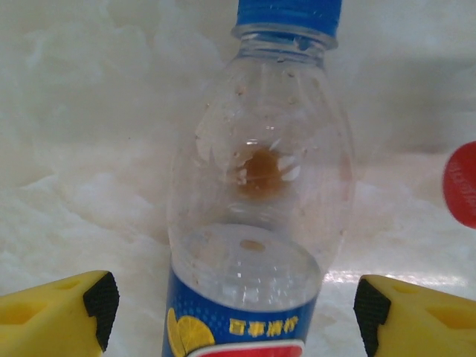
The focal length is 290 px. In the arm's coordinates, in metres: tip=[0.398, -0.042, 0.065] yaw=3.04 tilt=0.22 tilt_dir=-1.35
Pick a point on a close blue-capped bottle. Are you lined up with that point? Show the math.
Close blue-capped bottle: at (248, 300)
Spot straight below the gripper: (235, 287)
Gap right in the image ≈ 0.004 m
Gap up in the image ≈ -0.001 m
Image right, in the arm's axes = (cos(yaw), sin(yaw)) = (cos(3.04), sin(3.04)) = (-0.995, 0.101)
Image up, in the arm's axes = (-sin(yaw), cos(yaw)) = (-0.101, -0.995)
Move = gap right * image right + gap up * image up = 0.004 * (-0.995, 0.101) + (-0.001) * (-0.101, -0.995) = (-0.004, 0.001) m
Target = tip + move = (0.398, -0.042) + (-0.004, 0.001) = (0.394, -0.041) m
Length of the move = sqrt((-0.004)^2 + 0.001^2) = 0.004 m
Lined up (within 0.02 m)? 0.004 < 0.02, so yes
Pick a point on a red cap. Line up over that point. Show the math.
Red cap: at (465, 200)
Spot straight below the gripper: (235, 287)
Gap right in the image ≈ 0.076 m
Gap up in the image ≈ 0.027 m
Image right, in the arm's axes = (cos(yaw), sin(yaw)) = (cos(3.04), sin(3.04)) = (-0.995, 0.101)
Image up, in the arm's axes = (-sin(yaw), cos(yaw)) = (-0.101, -0.995)
Move = gap right * image right + gap up * image up = 0.076 * (-0.995, 0.101) + 0.027 * (-0.101, -0.995) = (-0.078, -0.019) m
Target = tip + move = (0.398, -0.042) + (-0.078, -0.019) = (0.320, -0.061) m
Length of the move = sqrt((-0.078)^2 + (-0.019)^2) = 0.080 m
Lined up already (within 0.02 m)? 0.080 >= 0.02, so no
